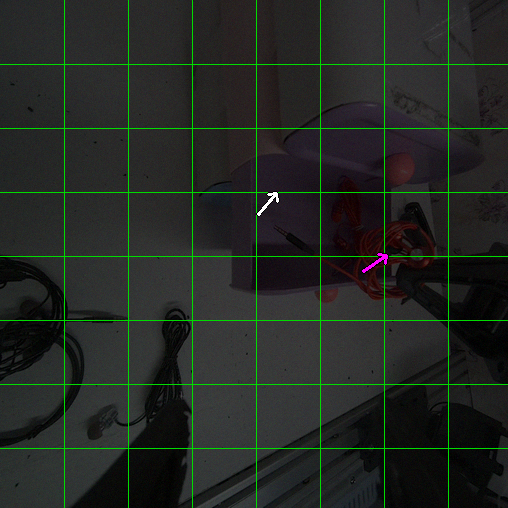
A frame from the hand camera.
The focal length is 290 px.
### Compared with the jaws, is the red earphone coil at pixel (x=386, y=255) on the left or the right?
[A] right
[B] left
[A] right

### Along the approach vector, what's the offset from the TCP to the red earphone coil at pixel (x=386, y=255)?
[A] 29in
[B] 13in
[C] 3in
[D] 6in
[D] 6in

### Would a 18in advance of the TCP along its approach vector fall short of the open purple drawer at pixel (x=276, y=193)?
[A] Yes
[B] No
[B] No

